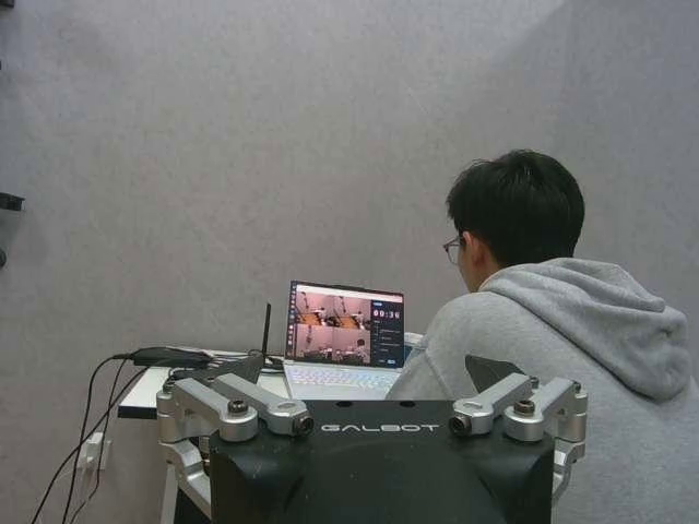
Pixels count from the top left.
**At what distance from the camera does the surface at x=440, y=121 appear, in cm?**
The depth is 145.3cm.

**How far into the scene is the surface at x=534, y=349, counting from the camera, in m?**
I'd estimate 0.449m.

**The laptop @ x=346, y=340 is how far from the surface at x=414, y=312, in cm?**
~35.9cm

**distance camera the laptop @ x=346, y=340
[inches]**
46.8in.

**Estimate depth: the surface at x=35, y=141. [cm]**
About 119.7cm from the camera.

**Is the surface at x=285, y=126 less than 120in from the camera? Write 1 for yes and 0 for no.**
1

